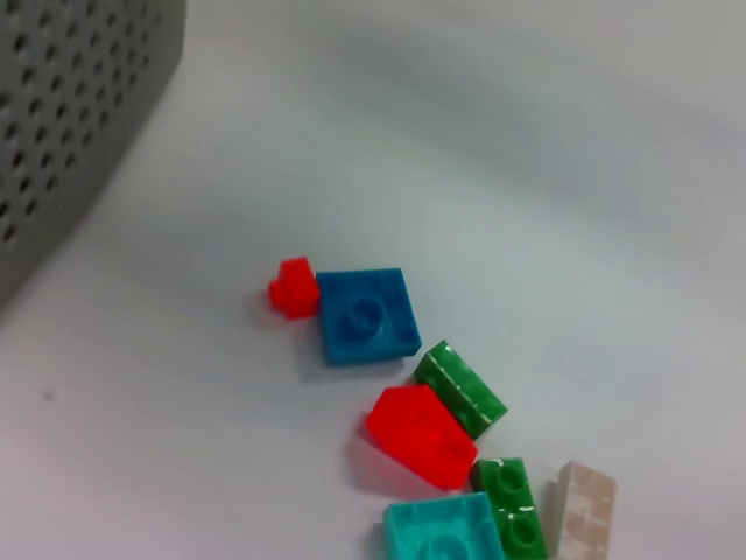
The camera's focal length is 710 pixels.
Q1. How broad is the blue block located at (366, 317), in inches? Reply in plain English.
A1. Width-wise, the blue block located at (366, 317) comes in at 1.3 inches.

